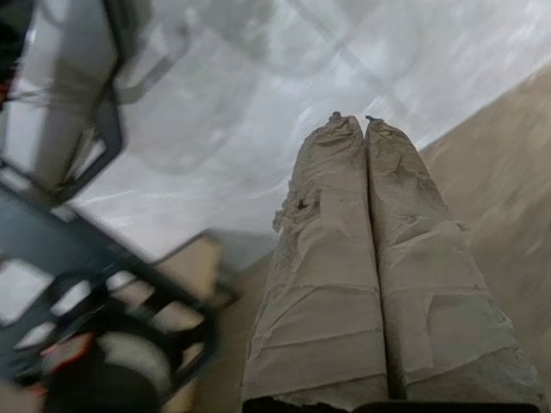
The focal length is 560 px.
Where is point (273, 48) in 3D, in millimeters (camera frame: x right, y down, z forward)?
(-2, -227, 789)

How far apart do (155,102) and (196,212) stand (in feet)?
0.72

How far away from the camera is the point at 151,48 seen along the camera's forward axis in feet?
2.64

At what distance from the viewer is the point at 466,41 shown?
74.5 cm

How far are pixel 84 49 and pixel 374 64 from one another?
400 mm

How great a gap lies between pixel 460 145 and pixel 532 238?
0.860 feet

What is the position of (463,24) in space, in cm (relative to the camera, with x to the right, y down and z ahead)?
(25.7, -24.8, 72.9)

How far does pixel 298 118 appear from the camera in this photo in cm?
86.3

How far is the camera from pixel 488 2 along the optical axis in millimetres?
704

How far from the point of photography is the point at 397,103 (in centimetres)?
82.5

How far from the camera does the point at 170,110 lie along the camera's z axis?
86.6cm

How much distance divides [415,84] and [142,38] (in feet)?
1.32

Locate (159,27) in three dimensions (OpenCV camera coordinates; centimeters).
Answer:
(-16.3, -25.3, 78.6)

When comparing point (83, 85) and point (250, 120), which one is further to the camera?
point (250, 120)

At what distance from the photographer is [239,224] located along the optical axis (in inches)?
40.48

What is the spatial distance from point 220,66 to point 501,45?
1.317ft

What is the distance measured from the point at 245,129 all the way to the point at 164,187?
0.18m

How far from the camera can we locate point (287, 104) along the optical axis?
33.41 inches

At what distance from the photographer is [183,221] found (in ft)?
3.29
